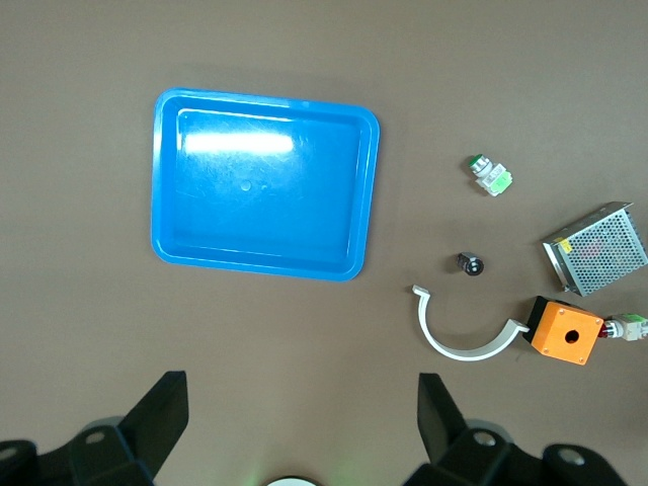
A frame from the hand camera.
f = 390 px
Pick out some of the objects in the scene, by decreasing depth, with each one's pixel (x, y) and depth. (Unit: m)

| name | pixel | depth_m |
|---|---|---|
| white curved plastic part | [511, 328] | 0.638 |
| blue plastic tray | [253, 183] | 0.616 |
| white green connector | [631, 327] | 0.615 |
| metal power supply | [598, 249] | 0.590 |
| orange black box | [558, 329] | 0.587 |
| black cylindrical part | [468, 262] | 0.582 |
| white green connector | [493, 178] | 0.580 |

